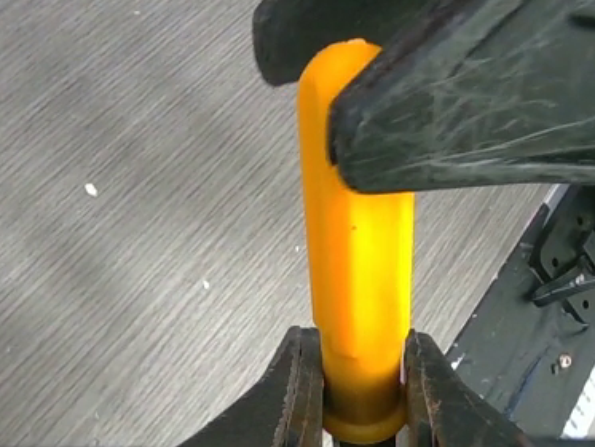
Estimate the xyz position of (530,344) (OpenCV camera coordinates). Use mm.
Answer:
(147, 76, 378)

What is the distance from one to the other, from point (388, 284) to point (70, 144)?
203mm

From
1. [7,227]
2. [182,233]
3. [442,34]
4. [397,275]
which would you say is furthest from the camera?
[182,233]

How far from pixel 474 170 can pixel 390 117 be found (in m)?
0.016

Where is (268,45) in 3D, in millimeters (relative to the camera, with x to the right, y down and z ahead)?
(-5, -32, 119)

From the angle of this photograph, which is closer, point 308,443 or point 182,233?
point 308,443

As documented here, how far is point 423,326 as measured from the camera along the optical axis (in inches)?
13.43

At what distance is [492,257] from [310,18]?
28.6cm

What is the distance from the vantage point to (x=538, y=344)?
38.0cm

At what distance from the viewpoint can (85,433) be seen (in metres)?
0.256

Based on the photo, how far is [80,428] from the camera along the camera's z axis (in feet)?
0.837

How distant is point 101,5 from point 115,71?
28 millimetres

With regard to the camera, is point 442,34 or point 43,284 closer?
point 442,34

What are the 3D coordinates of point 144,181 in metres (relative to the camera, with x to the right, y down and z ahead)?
(-0.065, -0.018, 0.282)

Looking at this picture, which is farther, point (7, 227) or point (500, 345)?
point (500, 345)

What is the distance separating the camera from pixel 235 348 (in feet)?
0.949

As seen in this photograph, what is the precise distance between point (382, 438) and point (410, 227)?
45 millimetres

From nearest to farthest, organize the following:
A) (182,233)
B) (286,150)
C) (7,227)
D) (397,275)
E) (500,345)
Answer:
1. (397,275)
2. (7,227)
3. (182,233)
4. (286,150)
5. (500,345)

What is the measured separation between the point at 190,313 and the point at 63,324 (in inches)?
2.03

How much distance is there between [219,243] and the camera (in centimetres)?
29.3

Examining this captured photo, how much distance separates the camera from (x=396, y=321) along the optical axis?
0.351ft

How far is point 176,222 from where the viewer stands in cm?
28.5

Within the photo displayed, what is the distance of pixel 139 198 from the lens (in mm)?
279
